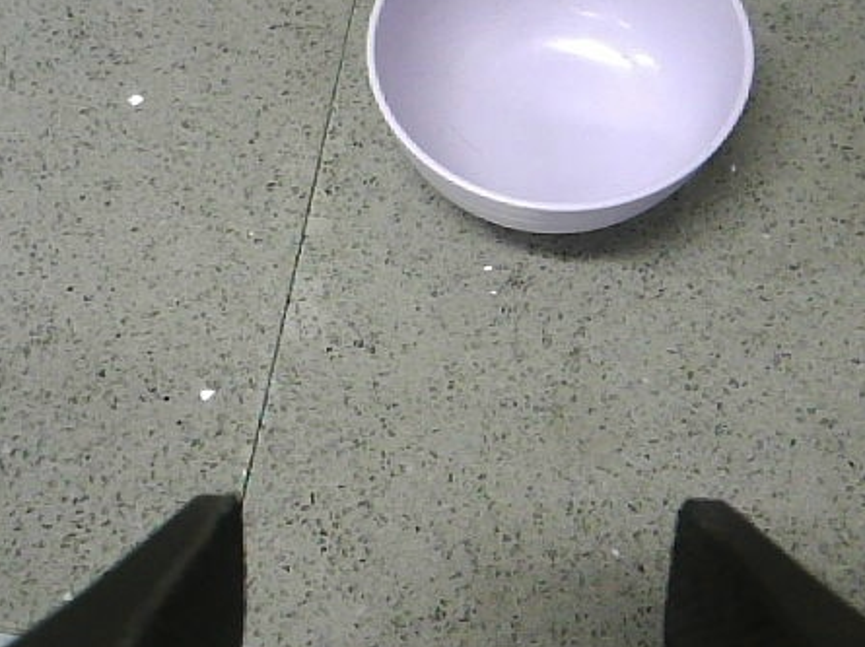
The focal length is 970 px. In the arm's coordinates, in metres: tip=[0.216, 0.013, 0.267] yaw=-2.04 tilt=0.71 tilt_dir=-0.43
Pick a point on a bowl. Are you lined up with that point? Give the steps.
Bowl: pixel (562, 51)
Going straight down, the gripper lands at: (474, 631)
Error right in the image: about 0.035 m
Error up in the image: about 0.219 m
Image right, in the arm's axes = (cos(yaw), sin(yaw)) = (cos(-2.04), sin(-2.04)) = (-0.452, -0.892)
Image up, in the arm's axes = (-sin(yaw), cos(yaw)) = (0.892, -0.452)
Move = error right * image right + error up * image up = 0.035 * (-0.452, -0.892) + 0.219 * (0.892, -0.452) = (0.180, -0.130) m
Target = tip + move = (0.216, 0.013) + (0.180, -0.130) = (0.396, -0.117) m
Distance to move = sqrt(0.180^2 + (-0.130)^2) = 0.222 m
Lined up (within 0.02 m)? 0.222 >= 0.02, so no
